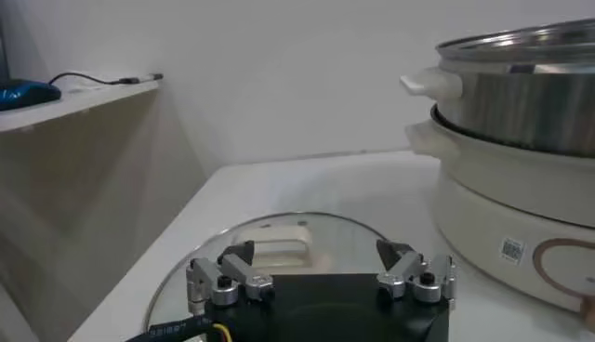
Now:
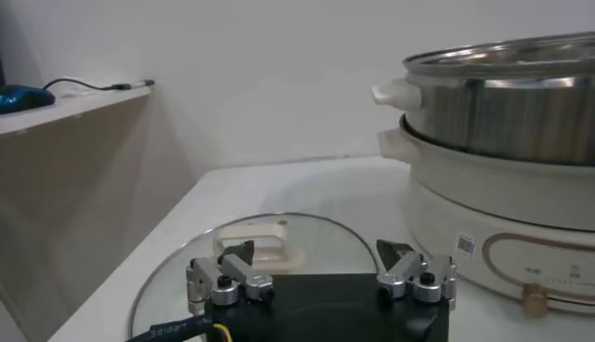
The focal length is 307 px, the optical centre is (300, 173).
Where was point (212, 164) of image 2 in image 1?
[223, 161]
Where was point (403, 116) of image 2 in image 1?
[435, 107]
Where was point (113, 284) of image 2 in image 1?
[125, 289]
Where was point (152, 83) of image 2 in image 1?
[161, 76]
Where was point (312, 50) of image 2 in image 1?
[328, 40]
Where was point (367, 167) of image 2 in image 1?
[386, 163]
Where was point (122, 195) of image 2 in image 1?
[131, 193]
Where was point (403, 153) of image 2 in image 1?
[436, 149]
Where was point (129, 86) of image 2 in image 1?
[137, 80]
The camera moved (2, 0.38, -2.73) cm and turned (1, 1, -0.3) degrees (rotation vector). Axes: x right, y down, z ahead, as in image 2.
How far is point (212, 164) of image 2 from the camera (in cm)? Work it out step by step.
In image 1: (223, 161)
Lens distortion: small
With the camera's turn undone = (223, 161) rotated by (-1, -1, 0.3) degrees = (217, 166)
Disparity in x = 217 - 212 = 5 px, too small to triangulate
Depth ≈ 73.7 cm
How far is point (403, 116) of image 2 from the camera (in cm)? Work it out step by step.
In image 1: (435, 107)
Lens distortion: small
With the camera's turn undone = (435, 107) rotated by (-1, -1, 0.3) degrees = (429, 114)
Disparity in x = 429 - 403 = 26 px
Pixels from centre = 429 - 300 = 129 px
Depth = (focal length · move right - pixels from centre · move ahead) / disparity = (307 · 2 - 129 · (-2.73)) / 26 = (614 - (-352.17)) / 26 = 966.17 / 26 = 37.2 cm
